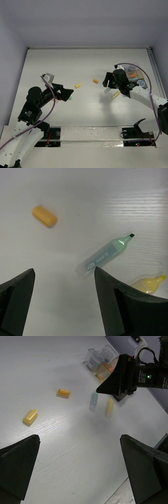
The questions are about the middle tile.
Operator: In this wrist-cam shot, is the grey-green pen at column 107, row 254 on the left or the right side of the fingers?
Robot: Right, I think.
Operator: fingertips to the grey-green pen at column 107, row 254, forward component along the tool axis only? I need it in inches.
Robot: Around 2.0 inches to go.
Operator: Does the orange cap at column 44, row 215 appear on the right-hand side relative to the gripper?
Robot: No
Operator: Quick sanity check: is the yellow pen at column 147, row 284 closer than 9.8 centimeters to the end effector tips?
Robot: No
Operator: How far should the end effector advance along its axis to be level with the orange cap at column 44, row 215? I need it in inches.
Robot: 4.5 inches more.
